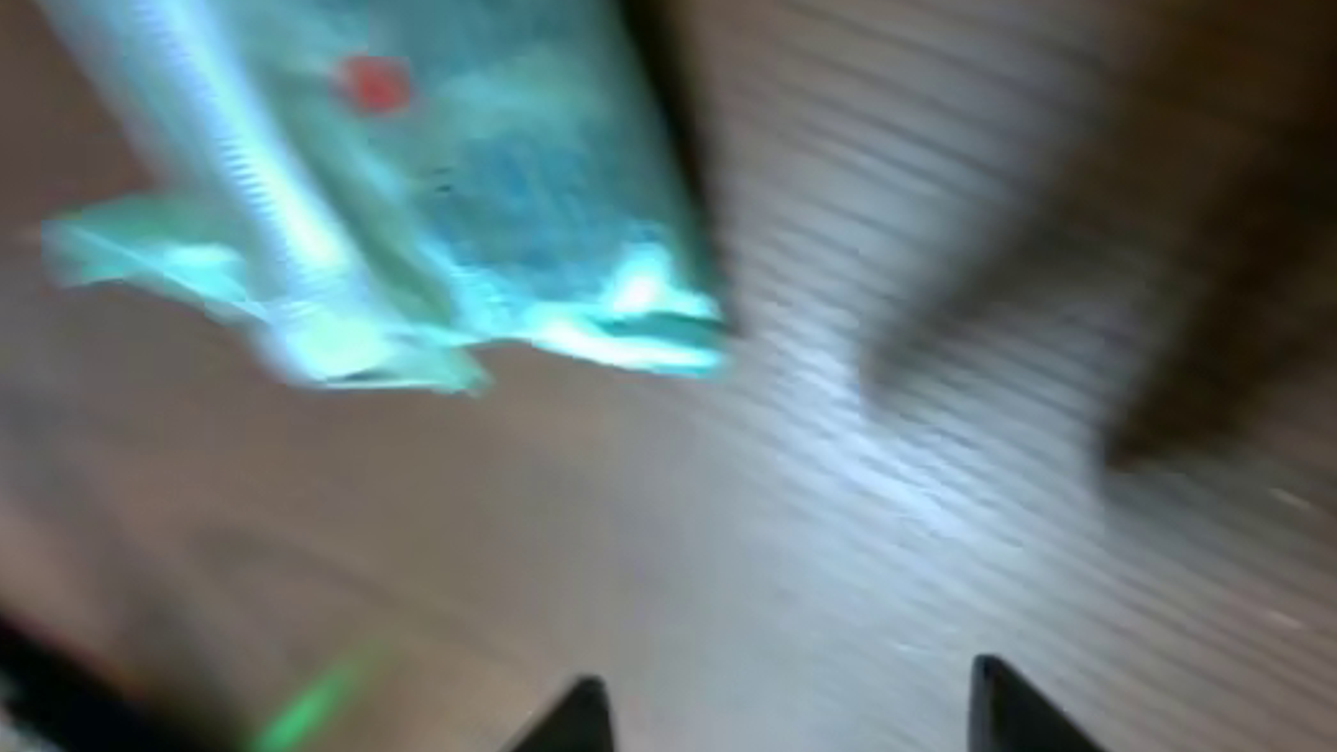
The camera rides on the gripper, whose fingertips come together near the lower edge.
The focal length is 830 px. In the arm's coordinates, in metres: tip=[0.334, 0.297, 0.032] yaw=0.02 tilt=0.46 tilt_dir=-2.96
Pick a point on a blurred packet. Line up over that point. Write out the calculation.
Blurred packet: at (443, 208)
Where the gripper would land: (887, 548)
Offset right in the image: about -0.042 m
Offset up in the image: about 0.054 m
Image right, in the arm's axes = (cos(yaw), sin(yaw)) = (cos(0.02), sin(0.02)) = (1.000, 0.020)
Image up, in the arm's axes = (-sin(yaw), cos(yaw)) = (-0.020, 1.000)
Move = offset right * image right + offset up * image up = -0.042 * (1.000, 0.020) + 0.054 * (-0.020, 1.000) = (-0.043, 0.053) m
New position = tip + move = (0.334, 0.297) + (-0.043, 0.053) = (0.291, 0.350) m
Distance to move = sqrt((-0.043)^2 + 0.053^2) = 0.068 m
Lined up already (within 0.02 m)? 0.068 >= 0.02, so no
